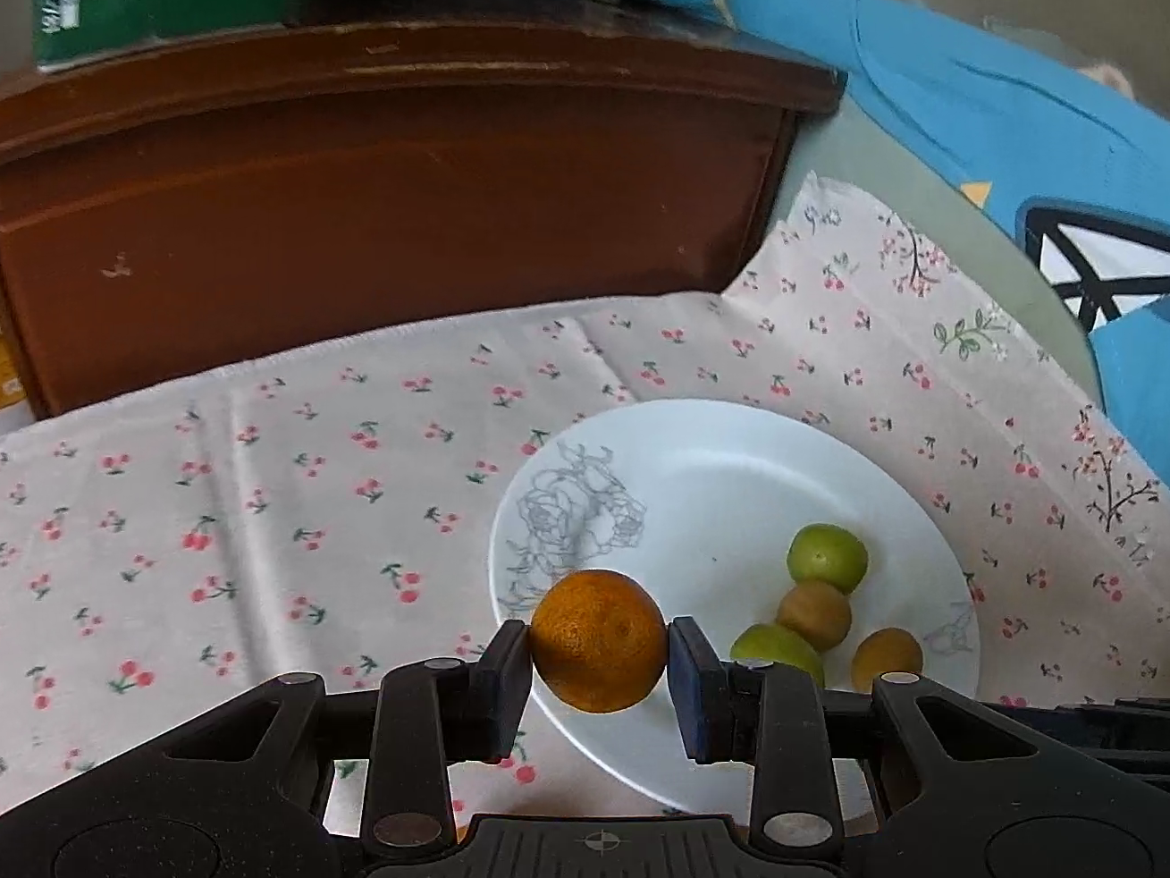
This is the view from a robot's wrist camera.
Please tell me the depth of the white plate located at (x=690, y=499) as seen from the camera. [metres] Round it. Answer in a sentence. The white plate located at (x=690, y=499) sits 0.29 metres from the camera.
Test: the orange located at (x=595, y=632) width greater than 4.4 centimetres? no
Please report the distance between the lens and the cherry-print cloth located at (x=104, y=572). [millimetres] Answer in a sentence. The cherry-print cloth located at (x=104, y=572) sits 212 millimetres from the camera.
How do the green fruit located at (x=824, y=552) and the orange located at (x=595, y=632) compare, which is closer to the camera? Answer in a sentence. Comparing the green fruit located at (x=824, y=552) and the orange located at (x=595, y=632), the smaller distance from the camera belongs to the orange.
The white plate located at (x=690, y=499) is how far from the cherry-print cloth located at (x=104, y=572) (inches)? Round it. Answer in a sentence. In the real scene, the cherry-print cloth located at (x=104, y=572) and the white plate located at (x=690, y=499) are separated by 10 inches, point to point.
